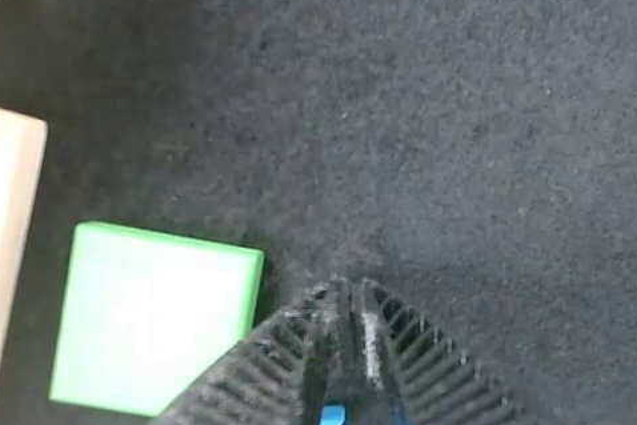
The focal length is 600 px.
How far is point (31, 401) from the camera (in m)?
0.127
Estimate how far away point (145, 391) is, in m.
0.119
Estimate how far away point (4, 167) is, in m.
0.117
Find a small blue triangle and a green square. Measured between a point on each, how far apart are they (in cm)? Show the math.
Small blue triangle: pixel (333, 416), depth ≈ 12.7 cm
Green square: pixel (159, 303), depth ≈ 11.9 cm
Gap across the image ≈ 4.1 cm
Depth gap = 12.7 - 11.9 = 0.8 cm
Total distance = sqrt(gap across the image^2 + depth gap^2) = sqrt(4.1^2 + 0.8^2) = 4.2 cm
